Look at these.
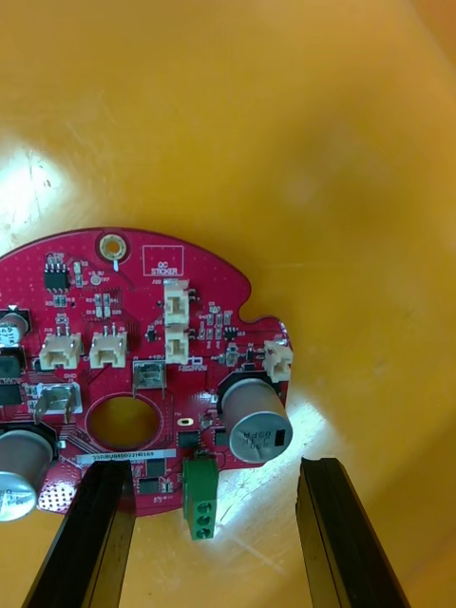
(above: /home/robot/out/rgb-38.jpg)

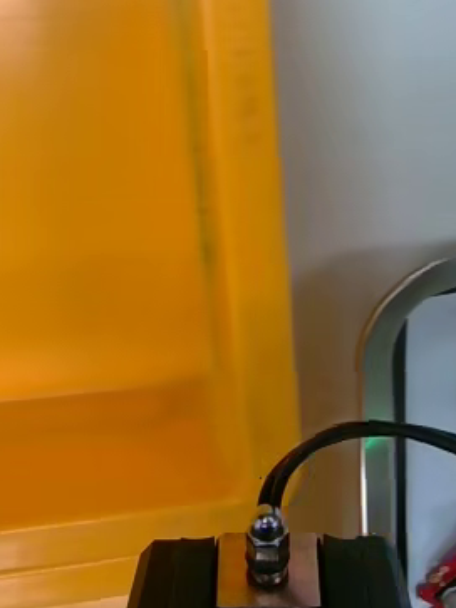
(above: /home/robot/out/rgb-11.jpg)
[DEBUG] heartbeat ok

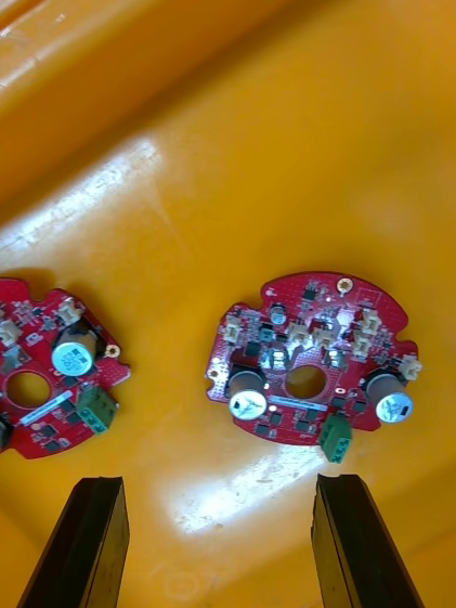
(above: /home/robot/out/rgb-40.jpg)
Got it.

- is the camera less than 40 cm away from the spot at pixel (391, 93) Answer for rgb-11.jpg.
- yes
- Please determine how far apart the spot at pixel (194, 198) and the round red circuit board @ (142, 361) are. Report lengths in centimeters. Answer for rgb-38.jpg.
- Somewhere around 4.5 cm.
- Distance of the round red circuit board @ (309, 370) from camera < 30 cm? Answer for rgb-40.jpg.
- yes
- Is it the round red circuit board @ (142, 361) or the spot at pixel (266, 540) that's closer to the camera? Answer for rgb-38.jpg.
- Pretty sure it's the round red circuit board @ (142, 361).
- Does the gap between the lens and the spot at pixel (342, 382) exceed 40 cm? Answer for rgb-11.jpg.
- no
